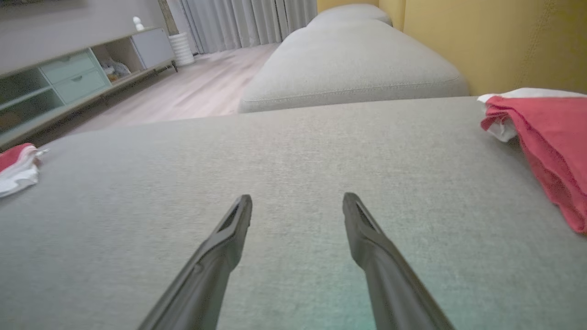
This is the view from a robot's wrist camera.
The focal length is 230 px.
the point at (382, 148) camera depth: 8.9 inches
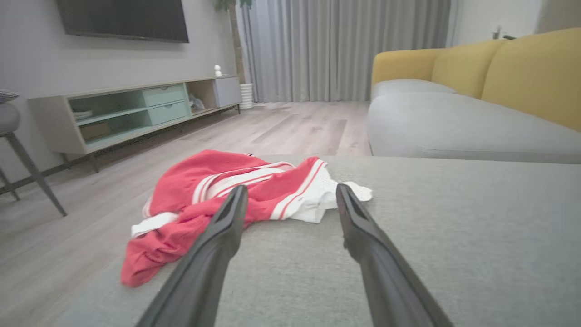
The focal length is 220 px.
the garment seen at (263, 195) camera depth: 11.6 inches
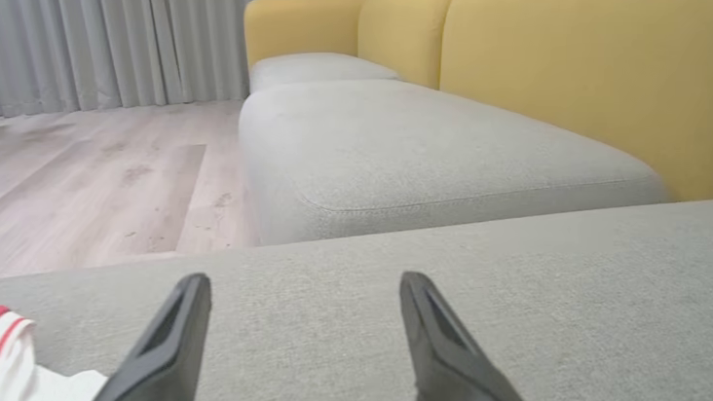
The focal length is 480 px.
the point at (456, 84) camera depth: 61.3 inches
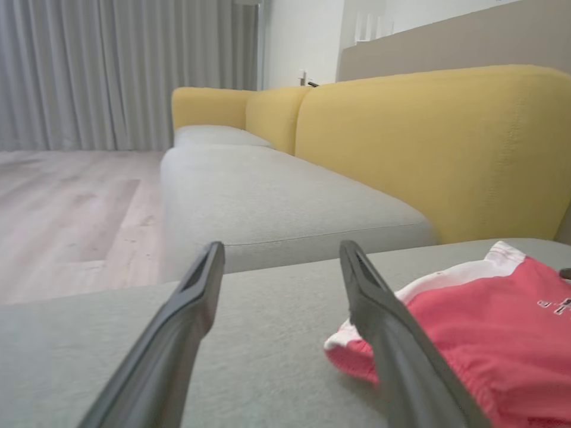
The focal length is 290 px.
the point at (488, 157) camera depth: 23.6 inches
